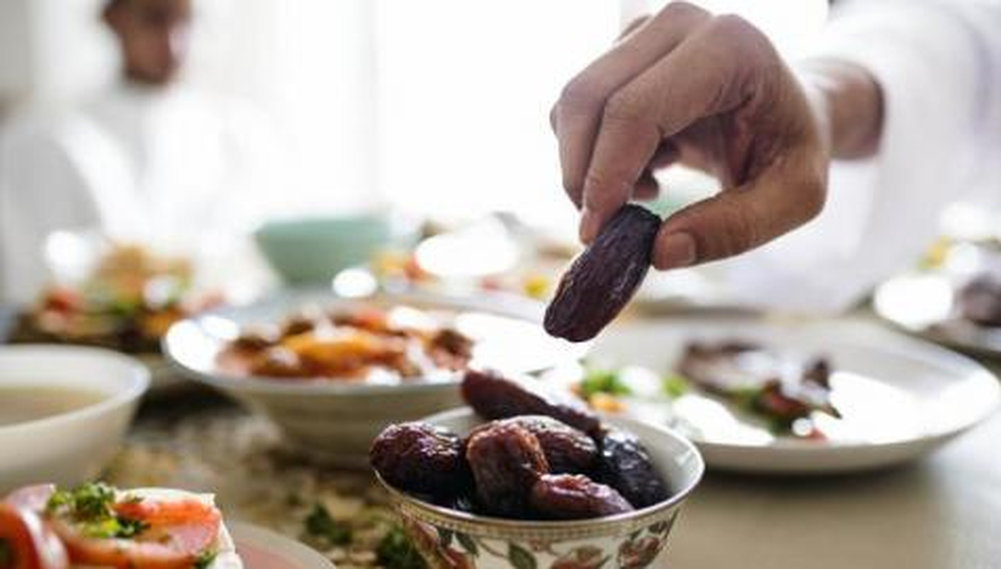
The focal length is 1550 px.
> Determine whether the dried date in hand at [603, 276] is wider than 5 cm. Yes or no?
no
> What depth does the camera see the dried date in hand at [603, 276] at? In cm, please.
Roughly 53.7 cm from the viewpoint.
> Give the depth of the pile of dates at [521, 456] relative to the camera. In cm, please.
Depth: 49.5 cm.
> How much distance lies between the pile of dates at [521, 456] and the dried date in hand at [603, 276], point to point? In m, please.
roughly 0.077 m
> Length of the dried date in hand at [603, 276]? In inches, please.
close to 2.1 in
